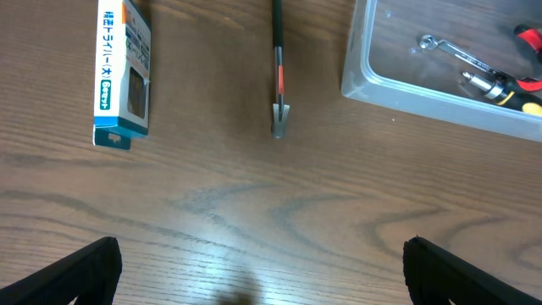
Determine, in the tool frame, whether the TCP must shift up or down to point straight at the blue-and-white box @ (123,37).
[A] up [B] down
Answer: [A] up
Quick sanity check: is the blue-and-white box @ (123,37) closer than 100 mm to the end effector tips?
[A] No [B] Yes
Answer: [A] No
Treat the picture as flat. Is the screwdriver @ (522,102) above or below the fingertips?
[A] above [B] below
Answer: [A] above
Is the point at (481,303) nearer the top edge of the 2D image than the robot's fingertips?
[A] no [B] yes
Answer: [A] no
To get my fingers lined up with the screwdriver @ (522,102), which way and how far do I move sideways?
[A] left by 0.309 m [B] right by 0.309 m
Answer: [B] right by 0.309 m
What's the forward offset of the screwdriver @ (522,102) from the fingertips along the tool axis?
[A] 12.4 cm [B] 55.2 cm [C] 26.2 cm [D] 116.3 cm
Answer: [C] 26.2 cm
